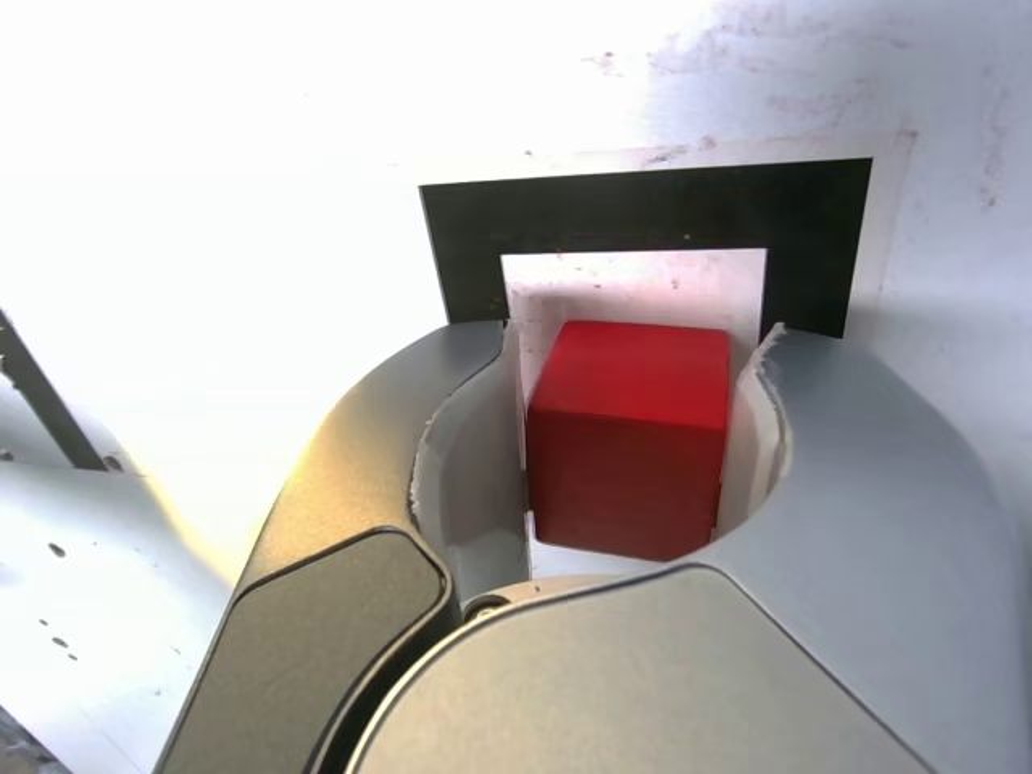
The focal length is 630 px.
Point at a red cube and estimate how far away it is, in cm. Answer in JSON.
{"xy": [629, 403], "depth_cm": 12.5}
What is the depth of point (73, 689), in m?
0.43
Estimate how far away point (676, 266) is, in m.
0.14
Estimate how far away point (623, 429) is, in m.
0.12
